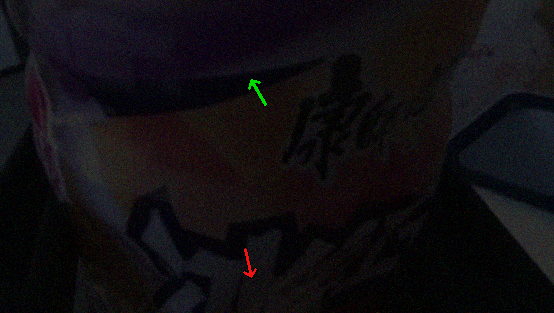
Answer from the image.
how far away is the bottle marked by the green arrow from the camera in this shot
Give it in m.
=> That's 0.070 m.
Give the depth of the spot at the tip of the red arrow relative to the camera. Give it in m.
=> It's 0.085 m away.
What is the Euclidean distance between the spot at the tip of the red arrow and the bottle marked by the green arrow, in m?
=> Best guess: 0.029 m.
